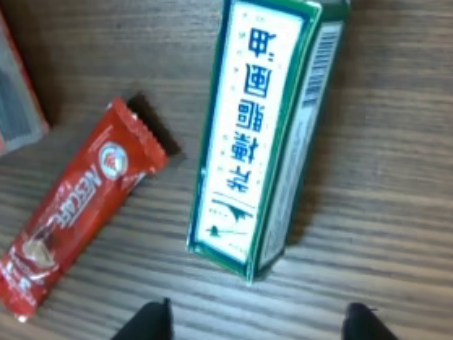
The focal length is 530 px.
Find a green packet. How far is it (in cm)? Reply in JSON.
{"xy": [281, 31], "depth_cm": 14.7}
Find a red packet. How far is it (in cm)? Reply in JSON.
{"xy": [122, 156], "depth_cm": 21.0}
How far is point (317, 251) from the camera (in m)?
0.192
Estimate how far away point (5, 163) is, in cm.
26.6
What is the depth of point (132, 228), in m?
0.235
